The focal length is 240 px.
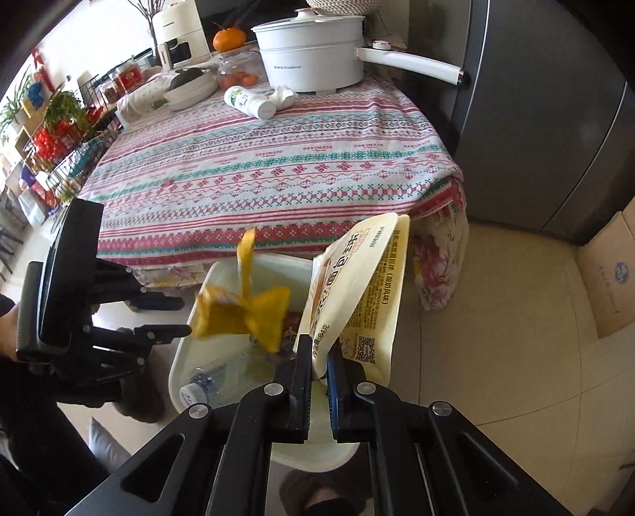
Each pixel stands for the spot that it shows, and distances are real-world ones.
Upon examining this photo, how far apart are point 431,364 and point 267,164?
0.479m

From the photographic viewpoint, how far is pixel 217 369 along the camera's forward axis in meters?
0.274

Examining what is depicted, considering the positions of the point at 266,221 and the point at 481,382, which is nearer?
the point at 266,221

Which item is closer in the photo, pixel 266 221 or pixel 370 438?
pixel 370 438

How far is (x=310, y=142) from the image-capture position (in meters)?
0.313

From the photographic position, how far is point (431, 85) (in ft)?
1.399

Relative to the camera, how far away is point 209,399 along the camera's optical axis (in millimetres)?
228

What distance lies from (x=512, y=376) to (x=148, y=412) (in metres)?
0.872

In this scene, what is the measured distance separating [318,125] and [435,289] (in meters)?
0.336

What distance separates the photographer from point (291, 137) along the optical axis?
12.84 inches

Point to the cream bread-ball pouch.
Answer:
(365, 286)

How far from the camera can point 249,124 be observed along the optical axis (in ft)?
1.198

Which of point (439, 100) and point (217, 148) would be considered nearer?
point (217, 148)

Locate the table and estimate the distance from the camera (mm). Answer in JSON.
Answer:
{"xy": [278, 159], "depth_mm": 302}

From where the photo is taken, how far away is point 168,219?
0.278 meters

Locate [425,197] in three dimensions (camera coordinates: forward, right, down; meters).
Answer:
(0.242, 0.117, -0.091)

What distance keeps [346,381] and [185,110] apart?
722mm

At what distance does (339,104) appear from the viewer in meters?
0.364

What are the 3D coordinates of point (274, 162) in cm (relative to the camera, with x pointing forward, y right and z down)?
(29.9, -6.0, -15.7)
